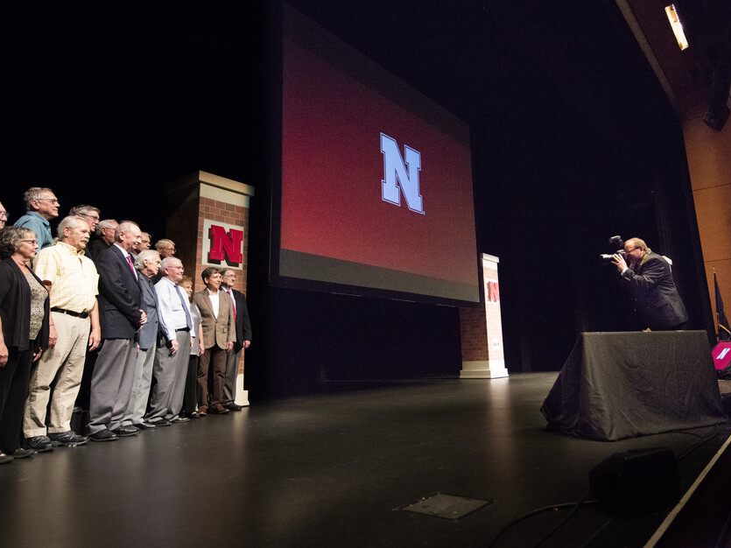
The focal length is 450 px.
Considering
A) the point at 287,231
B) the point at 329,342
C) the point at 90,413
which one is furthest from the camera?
the point at 329,342

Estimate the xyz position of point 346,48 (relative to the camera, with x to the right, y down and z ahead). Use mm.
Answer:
(-233, -2638, 5291)

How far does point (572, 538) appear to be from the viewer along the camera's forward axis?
1.14 metres

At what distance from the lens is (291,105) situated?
4472 millimetres

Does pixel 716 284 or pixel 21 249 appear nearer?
pixel 21 249

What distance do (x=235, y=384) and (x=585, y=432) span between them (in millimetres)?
2894

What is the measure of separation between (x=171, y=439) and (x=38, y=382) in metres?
0.78

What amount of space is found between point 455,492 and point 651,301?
2.45 metres

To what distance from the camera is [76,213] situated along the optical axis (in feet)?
9.36

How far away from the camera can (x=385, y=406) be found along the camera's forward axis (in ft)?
13.3

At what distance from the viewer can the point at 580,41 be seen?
20.2ft

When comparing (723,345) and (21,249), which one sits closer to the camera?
(21,249)

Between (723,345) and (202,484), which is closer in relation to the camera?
(202,484)

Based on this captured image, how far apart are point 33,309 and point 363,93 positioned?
4.31 metres

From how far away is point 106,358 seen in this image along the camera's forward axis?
9.28ft

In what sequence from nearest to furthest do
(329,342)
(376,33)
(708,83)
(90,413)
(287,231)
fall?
(90,413), (287,231), (376,33), (708,83), (329,342)

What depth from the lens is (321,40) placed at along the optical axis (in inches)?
194

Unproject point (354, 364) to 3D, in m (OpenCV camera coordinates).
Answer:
(-0.24, 1.91, 9.58)

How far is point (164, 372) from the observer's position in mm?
3392

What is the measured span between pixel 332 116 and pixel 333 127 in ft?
0.39

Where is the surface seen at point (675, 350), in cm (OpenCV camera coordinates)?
(190, 47, 288)

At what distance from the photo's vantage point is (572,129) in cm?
818

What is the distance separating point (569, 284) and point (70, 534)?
10.8 metres
